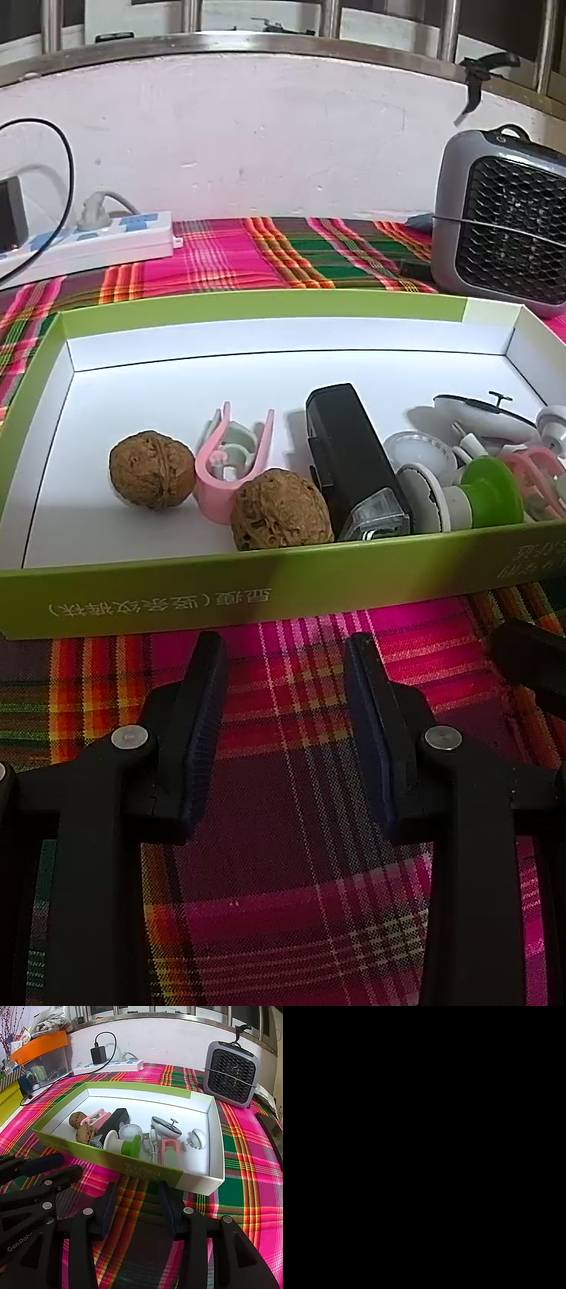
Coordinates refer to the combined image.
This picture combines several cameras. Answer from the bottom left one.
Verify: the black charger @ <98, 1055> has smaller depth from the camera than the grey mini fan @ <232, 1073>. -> no
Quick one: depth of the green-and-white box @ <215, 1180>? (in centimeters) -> Close to 9.4 centimeters.
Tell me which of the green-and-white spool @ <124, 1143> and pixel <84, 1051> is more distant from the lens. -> Pixel <84, 1051>, by depth.
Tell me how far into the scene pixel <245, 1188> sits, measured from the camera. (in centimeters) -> Depth: 11.8 centimeters.
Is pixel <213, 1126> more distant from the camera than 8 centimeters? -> yes
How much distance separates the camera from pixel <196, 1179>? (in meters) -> Close to 0.101 meters.
